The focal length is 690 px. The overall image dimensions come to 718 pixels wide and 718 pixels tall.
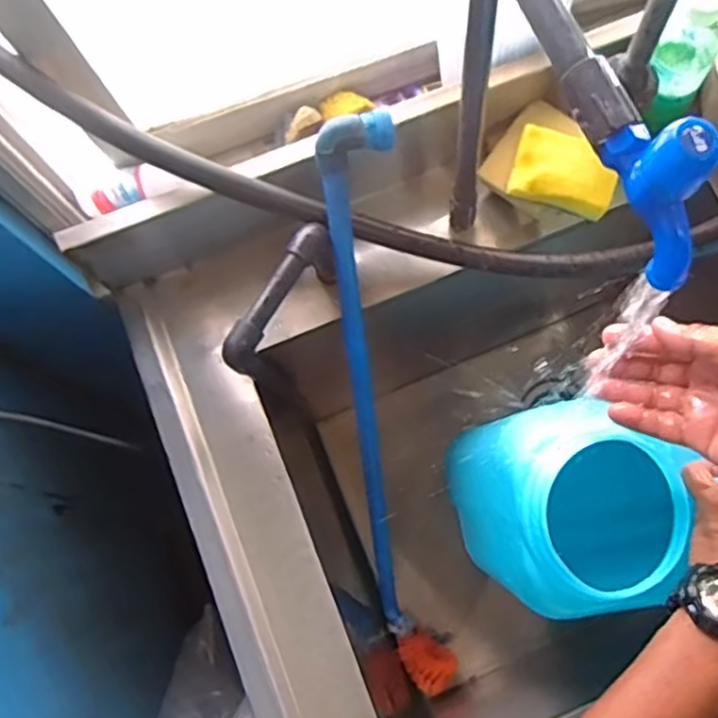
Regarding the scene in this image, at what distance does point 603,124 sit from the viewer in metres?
0.332

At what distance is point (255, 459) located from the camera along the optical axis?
0.665 metres

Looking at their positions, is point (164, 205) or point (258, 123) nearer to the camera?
point (164, 205)

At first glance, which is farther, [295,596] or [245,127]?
[245,127]

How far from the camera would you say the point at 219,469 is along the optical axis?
0.670 meters

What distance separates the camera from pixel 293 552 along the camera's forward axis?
637 mm

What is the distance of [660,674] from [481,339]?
645mm

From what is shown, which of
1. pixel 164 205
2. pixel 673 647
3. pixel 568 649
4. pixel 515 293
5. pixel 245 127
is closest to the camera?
pixel 673 647

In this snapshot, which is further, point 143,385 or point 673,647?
point 143,385

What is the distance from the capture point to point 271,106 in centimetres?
75.3

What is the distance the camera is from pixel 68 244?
650mm

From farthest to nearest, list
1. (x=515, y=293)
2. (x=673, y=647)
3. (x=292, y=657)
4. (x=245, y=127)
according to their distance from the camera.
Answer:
(x=515, y=293) → (x=245, y=127) → (x=292, y=657) → (x=673, y=647)

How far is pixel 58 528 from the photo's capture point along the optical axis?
75.7cm

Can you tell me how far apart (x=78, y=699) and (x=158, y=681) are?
0.144 meters

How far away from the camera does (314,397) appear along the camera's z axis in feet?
3.293

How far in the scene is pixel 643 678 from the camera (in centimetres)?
39.9

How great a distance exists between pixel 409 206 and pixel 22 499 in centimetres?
49.5

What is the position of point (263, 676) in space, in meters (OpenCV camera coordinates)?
(-0.081, 0.279, 0.605)

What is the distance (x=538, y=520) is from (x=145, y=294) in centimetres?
46.0

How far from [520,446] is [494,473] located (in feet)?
0.118

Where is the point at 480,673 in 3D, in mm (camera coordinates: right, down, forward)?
(166, 425, 901)

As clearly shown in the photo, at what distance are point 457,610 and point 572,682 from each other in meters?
0.175

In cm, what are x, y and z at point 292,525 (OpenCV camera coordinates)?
(-5.9, 15.6, 64.4)
